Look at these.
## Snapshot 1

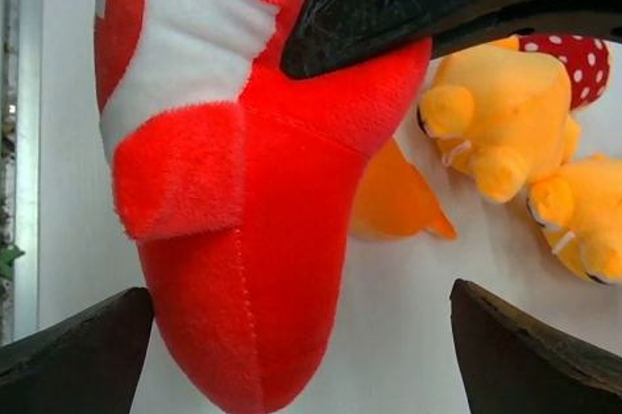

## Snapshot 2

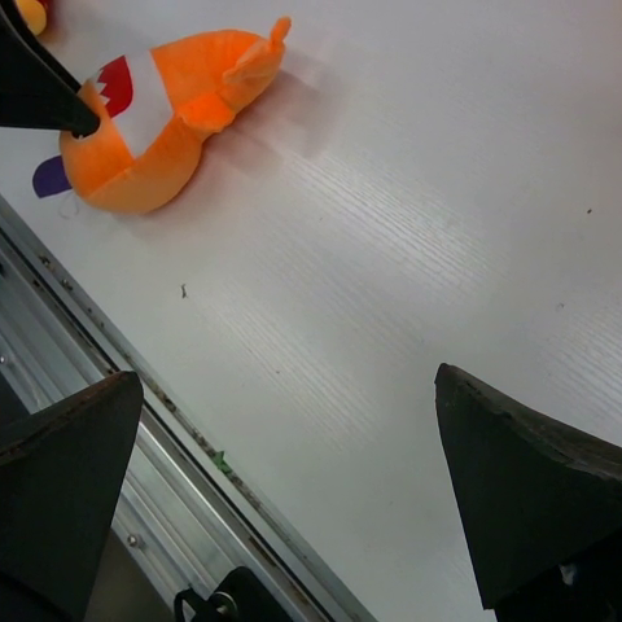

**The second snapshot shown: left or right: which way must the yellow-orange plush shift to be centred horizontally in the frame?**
right

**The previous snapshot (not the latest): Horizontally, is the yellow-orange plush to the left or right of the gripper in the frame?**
right

